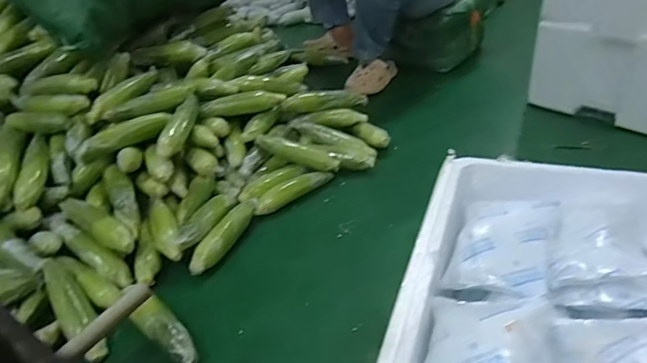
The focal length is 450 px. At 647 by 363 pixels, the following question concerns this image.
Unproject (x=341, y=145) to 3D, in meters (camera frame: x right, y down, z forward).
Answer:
(0.050, -0.099, 1.242)

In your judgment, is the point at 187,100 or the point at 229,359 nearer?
the point at 229,359

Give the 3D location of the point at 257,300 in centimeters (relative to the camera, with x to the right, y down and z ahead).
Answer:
(-13.0, 23.5, 89.5)

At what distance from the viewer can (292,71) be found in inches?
53.42

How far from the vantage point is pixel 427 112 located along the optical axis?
141.9 centimetres

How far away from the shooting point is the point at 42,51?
1.268 meters

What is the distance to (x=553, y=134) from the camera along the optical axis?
126.0 cm

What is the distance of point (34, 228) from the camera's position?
0.993 meters

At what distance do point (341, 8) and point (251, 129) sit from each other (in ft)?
2.851

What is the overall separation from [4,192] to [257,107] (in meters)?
0.630

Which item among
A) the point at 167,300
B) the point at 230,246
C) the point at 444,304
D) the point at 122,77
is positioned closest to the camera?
the point at 444,304

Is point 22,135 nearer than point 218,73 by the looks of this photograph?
Yes

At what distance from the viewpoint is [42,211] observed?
3.364 feet

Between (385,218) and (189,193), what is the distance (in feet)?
1.559

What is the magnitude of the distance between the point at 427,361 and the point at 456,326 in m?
0.045

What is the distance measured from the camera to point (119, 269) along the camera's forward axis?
3.206 ft

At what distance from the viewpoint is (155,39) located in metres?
1.386

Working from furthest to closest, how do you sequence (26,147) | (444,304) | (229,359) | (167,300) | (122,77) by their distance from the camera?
(122,77) > (26,147) > (167,300) > (229,359) > (444,304)

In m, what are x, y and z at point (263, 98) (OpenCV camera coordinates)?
(-0.168, -0.231, 1.261)

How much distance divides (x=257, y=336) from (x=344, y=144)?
59.7 centimetres

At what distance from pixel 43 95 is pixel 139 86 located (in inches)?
9.58

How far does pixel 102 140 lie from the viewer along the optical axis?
108.5 centimetres
